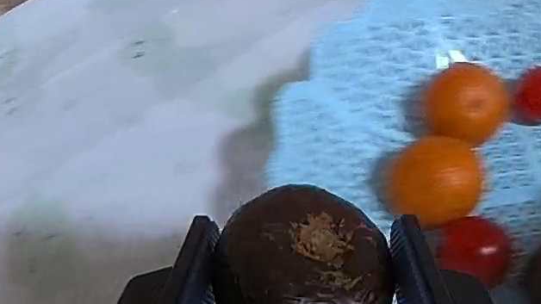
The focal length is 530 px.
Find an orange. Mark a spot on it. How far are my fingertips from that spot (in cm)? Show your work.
Where the fingertips would meet: pixel (304, 229), depth ≈ 13.1 cm
Orange: pixel (437, 172), depth ≈ 19.3 cm
Ahead = object depth − fingertip depth = 19.3 − 13.1 = 6.2 cm
Right of the fingertips ≈ 5.0 cm
Down from the fingertips ≈ -0.4 cm
Distance = √(ahead² + right² + down²) = √(6.2² + 5.0² + (-0.4)²) = 8.0 cm
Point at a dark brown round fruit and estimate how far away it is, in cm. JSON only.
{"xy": [302, 265], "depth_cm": 10.0}
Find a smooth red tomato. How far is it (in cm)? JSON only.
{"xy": [475, 246], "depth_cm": 17.5}
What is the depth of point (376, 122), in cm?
23.8
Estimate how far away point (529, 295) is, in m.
0.16
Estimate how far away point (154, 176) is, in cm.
26.7
